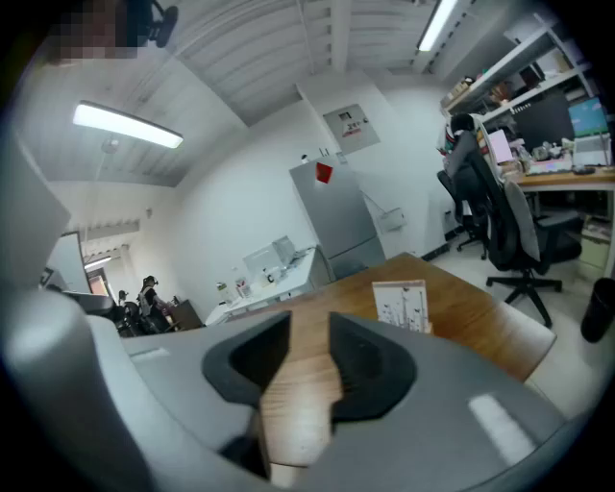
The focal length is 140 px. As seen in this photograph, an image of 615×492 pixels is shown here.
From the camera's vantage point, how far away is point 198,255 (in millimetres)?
2077

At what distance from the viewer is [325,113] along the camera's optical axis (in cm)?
138.8

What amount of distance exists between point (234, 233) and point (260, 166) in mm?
975

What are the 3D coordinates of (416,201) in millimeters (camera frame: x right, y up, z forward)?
(1256, 495, 1440)

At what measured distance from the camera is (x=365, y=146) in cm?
141.0

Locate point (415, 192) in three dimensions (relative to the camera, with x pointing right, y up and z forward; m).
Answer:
(1.244, 0.596, 1.427)

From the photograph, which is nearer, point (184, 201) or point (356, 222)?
point (356, 222)

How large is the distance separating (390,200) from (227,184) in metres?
2.14

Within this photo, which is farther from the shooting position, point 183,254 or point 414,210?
point 183,254

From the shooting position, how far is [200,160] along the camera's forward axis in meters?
1.83

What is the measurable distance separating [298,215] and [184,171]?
7.372 feet

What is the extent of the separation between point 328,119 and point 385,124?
70.2 cm

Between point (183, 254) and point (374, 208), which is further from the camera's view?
point (183, 254)

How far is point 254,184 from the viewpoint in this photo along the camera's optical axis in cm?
177.2

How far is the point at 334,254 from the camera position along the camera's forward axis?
1.22 m

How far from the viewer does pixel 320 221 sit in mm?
1185

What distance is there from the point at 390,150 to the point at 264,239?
191.4 cm

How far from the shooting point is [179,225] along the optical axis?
2051 mm

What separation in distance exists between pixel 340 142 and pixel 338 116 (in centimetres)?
36.5

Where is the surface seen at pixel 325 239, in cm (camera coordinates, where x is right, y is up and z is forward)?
(13.4, 3.2, 120.4)

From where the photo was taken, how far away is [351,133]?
139.9 centimetres
